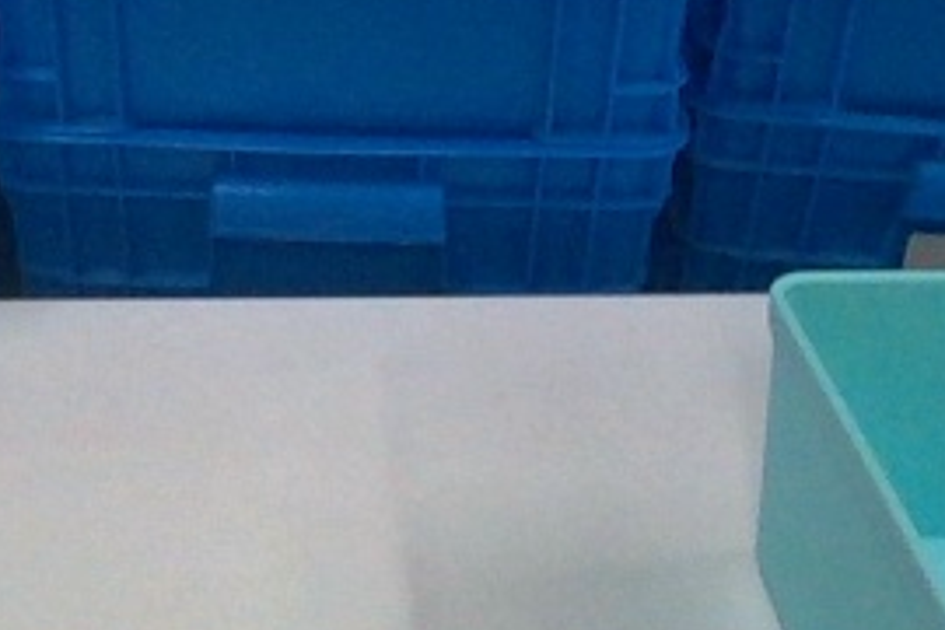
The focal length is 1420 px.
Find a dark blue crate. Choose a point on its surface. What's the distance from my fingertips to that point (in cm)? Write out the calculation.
Where the fingertips would meet: pixel (468, 583), depth ≈ 10.0 cm
Dark blue crate: pixel (141, 211), depth ≈ 64.3 cm
Ahead = object depth - fingertip depth = 64.3 - 10.0 = 54.3 cm
Right of the fingertips ≈ -10.1 cm
Down from the fingertips ≈ -4.6 cm
Distance = √(ahead² + right² + down²) = √(54.3² + (-10.1)² + (-4.6)²) = 55.4 cm
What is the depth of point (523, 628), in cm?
43.8
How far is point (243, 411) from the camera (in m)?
0.536
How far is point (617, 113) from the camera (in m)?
0.615
